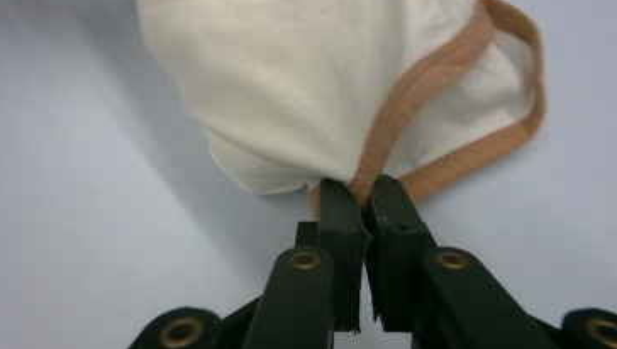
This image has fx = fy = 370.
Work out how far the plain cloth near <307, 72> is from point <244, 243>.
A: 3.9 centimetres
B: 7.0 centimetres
B
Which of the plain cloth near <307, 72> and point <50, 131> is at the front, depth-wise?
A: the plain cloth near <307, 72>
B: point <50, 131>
A
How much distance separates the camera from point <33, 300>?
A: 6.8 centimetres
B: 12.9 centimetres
B
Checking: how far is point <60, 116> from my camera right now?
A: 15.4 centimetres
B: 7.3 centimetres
A
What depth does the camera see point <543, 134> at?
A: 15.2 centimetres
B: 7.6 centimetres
A
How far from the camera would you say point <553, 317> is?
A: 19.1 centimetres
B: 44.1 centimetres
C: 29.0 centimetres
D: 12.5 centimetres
D
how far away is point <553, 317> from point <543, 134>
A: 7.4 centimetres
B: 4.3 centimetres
A
